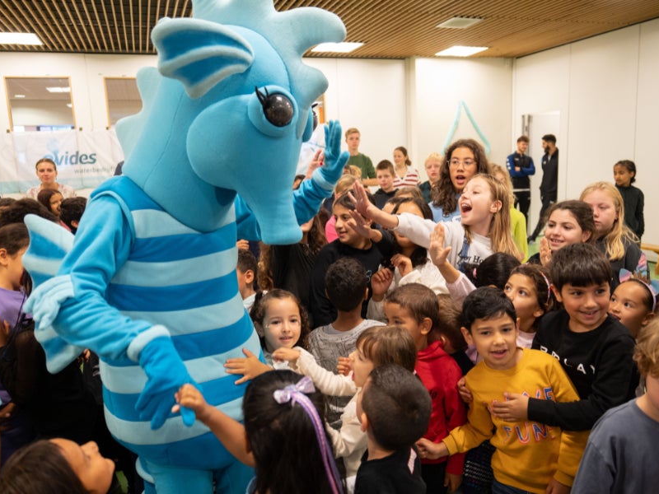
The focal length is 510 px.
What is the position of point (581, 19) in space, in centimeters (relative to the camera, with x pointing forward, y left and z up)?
(722, -358, 324)

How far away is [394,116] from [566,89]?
3.04 metres

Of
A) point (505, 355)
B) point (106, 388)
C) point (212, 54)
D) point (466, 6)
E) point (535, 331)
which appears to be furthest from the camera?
point (466, 6)

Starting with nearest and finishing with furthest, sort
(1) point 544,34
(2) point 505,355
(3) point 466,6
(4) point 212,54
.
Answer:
(4) point 212,54 → (2) point 505,355 → (3) point 466,6 → (1) point 544,34

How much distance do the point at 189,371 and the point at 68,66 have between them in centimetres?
810

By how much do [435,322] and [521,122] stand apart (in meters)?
9.01

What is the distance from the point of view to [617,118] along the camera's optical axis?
7910mm

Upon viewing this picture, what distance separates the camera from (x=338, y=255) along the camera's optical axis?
9.12 feet

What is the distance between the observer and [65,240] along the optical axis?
138 centimetres

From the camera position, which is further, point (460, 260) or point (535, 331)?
point (460, 260)

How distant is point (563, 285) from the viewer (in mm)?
1963

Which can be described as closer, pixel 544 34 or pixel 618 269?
pixel 618 269

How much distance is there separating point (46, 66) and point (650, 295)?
8500mm

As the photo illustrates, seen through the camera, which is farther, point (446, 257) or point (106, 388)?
point (446, 257)

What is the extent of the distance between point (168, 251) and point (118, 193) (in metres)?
0.20

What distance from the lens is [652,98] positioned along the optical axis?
732cm

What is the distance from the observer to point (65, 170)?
732cm

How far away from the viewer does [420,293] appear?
2197mm

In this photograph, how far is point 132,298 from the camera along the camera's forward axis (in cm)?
133

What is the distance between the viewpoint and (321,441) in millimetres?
1253

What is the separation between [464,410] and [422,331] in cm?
36

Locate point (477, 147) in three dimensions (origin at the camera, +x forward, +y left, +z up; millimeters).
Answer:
(3290, -957, 642)

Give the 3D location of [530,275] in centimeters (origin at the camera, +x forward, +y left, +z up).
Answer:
(224, -89, -13)
